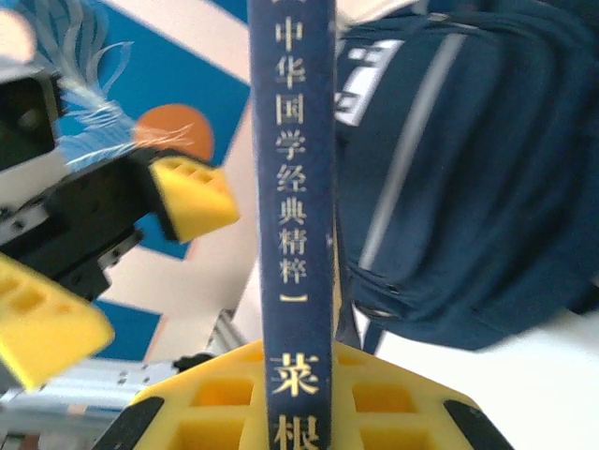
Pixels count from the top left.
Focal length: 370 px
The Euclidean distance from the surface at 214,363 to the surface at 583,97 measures 30.0 cm.
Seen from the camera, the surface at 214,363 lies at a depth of 7.6 cm.
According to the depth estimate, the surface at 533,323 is 26.0 cm from the camera.
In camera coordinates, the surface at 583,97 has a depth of 25.1 cm.
